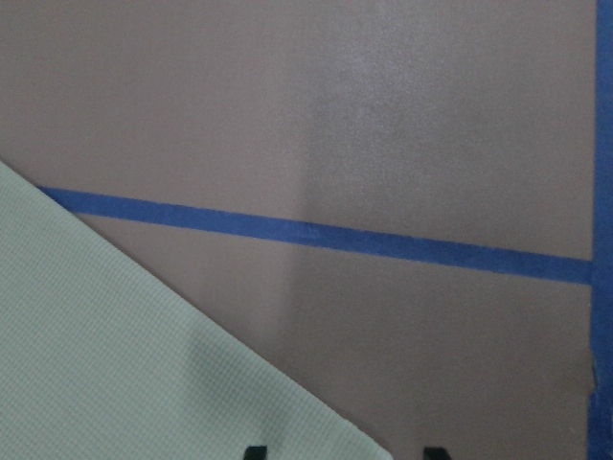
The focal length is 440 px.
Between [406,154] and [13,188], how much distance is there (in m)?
0.181

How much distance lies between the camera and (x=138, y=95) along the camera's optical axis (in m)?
0.213

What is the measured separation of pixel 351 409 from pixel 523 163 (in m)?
0.125

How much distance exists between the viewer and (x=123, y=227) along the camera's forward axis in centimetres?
19.8

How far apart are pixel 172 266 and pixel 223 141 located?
0.061m

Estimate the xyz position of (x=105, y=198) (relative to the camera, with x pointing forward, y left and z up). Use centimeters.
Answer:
(20.2, 9.2, 1.4)

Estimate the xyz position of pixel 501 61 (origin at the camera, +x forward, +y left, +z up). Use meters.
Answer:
(0.202, -0.088, 0.076)

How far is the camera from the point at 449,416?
0.169m

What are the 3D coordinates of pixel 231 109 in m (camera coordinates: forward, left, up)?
(0.207, 0.036, 0.056)

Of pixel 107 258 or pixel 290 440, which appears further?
pixel 107 258

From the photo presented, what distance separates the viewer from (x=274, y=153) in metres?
0.200

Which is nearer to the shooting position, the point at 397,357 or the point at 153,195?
the point at 397,357

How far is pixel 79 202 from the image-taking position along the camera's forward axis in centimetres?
20.2

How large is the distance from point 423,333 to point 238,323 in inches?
2.96

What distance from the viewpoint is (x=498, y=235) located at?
183 millimetres

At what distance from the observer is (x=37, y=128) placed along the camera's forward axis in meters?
0.213

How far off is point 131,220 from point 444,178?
13.9 cm

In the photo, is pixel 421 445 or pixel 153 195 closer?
pixel 421 445

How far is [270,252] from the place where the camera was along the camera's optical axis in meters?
0.190

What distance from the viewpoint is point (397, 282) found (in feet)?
0.598

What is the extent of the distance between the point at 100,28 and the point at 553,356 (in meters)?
0.256
